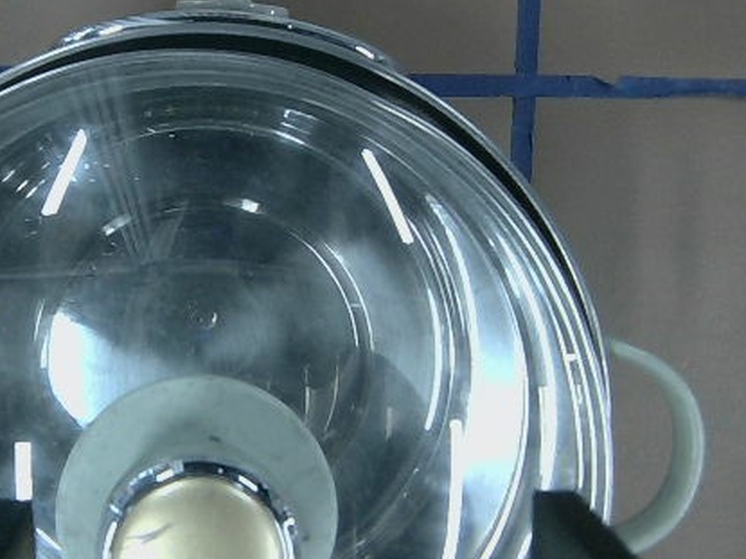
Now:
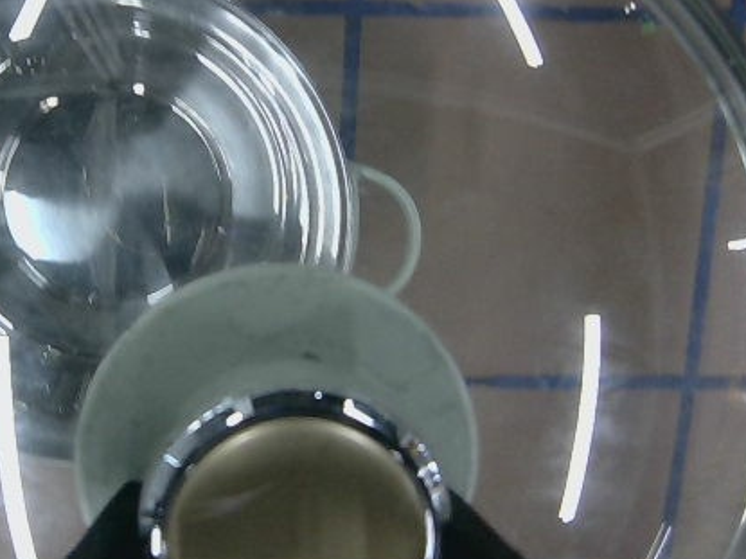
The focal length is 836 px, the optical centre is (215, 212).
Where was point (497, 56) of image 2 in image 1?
[725, 155]
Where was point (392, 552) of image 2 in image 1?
moved
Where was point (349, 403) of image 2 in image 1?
moved
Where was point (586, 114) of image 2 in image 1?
out of view
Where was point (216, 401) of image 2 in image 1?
moved
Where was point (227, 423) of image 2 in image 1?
moved
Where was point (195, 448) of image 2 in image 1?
moved
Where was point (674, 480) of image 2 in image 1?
out of view
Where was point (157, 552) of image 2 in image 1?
moved
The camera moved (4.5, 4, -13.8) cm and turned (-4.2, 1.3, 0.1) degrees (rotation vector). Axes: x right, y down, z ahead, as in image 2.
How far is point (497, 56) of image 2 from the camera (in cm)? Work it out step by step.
Match in image 1: (725, 155)
Lens distortion: small
With the camera's turn undone = (725, 155) rotated by (4.2, -1.3, -0.1) degrees = (703, 93)
Shift in x = 703 - 497 = 206 px
Pixels from centre = 703 - 215 = 488 px
Depth = (focal length * move right - pixels from centre * move ahead) / shift = (836 * 4.5 - 488 * (-13.8)) / 206 = (3762 - (-6734.4)) / 206 = 10496.4 / 206 = 51.0 cm
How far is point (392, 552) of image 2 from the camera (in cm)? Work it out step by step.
Match in image 1: it moved, so can't triangulate
Depth by eye: about 12.5 cm
